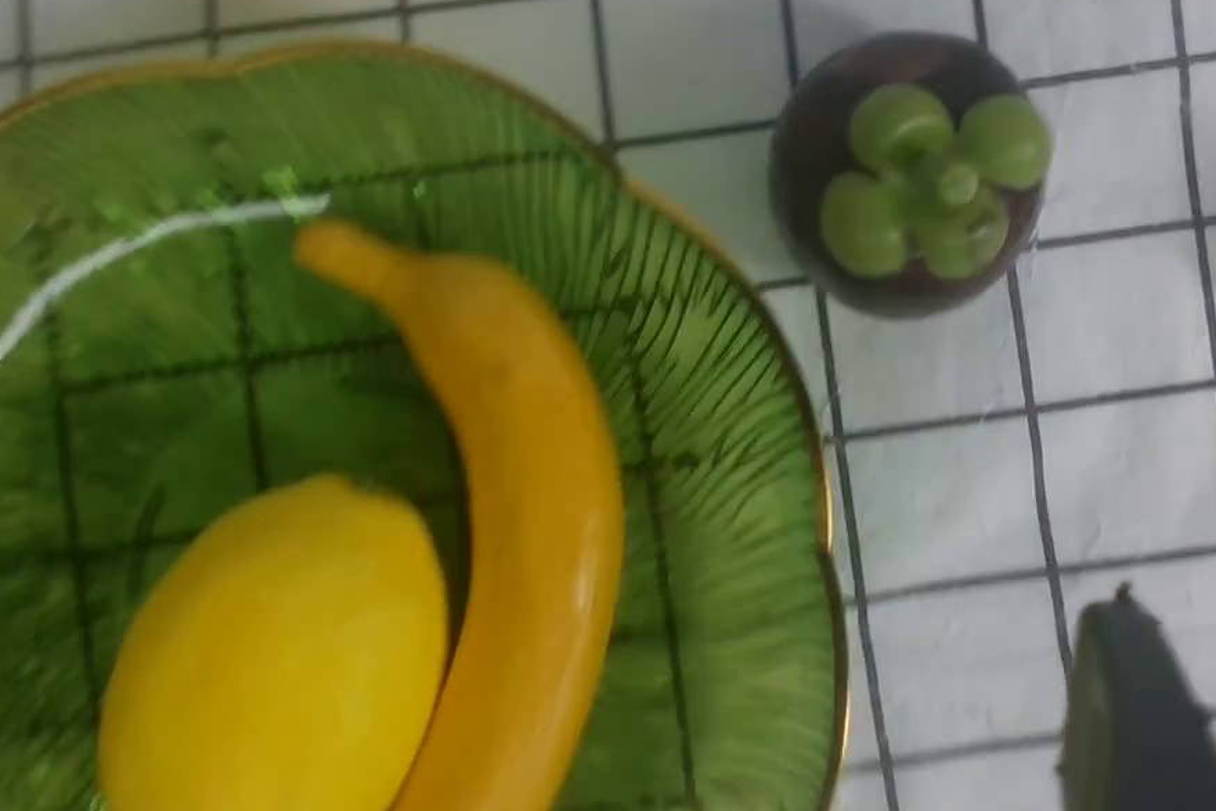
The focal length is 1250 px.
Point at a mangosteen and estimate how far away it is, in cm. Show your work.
Location: (915, 143)
Edge pixels: (790, 248), (1025, 97)
Size in pixels = √((1025 - 790)² + (248 - 97)²) = 279 px
Actual size ≈ 5.8 cm
Distance from the camera = focal length × actual size / size in pixels = 1250 × 5.8 / 279 = 26.0 cm
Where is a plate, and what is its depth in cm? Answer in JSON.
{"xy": [108, 371], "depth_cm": 30.2}
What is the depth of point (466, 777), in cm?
24.3
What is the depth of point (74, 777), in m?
0.30
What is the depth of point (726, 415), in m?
0.29
